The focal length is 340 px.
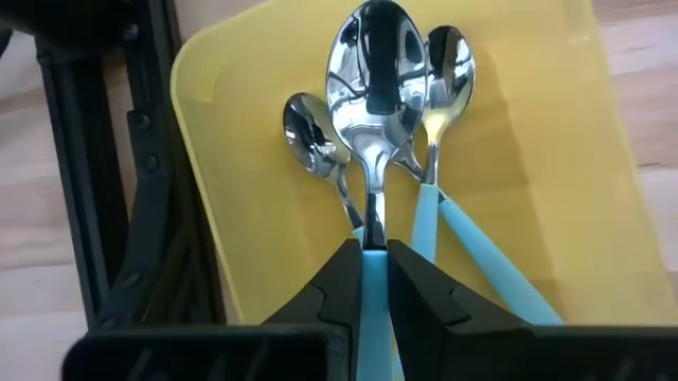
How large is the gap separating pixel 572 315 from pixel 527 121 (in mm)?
91

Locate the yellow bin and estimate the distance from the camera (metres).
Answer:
[530,159], 0.154 metres

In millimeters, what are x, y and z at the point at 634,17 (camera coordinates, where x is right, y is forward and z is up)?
(121, 141, 73)

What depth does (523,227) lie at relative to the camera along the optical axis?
15.7 cm

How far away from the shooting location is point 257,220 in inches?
7.11

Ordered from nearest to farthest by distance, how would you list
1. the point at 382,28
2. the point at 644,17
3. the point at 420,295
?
the point at 420,295
the point at 382,28
the point at 644,17

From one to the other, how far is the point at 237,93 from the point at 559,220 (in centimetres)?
16.7

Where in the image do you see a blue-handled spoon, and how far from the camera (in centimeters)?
[370, 86], 9.4 centimeters

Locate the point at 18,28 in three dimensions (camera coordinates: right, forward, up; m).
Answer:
(-0.139, 0.147, 0.071)

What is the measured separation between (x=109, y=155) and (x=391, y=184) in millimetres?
159

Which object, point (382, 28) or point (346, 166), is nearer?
point (382, 28)

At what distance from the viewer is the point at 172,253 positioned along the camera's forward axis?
15.8 centimetres

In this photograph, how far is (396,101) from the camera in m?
0.094

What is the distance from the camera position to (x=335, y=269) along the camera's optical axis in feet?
0.267

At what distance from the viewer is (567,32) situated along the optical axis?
14.6 cm

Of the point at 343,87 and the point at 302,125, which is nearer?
the point at 343,87

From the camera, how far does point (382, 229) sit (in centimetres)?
9.7

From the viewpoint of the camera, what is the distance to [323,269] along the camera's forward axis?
8.2 centimetres

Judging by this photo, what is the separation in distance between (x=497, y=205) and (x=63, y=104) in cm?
22.8
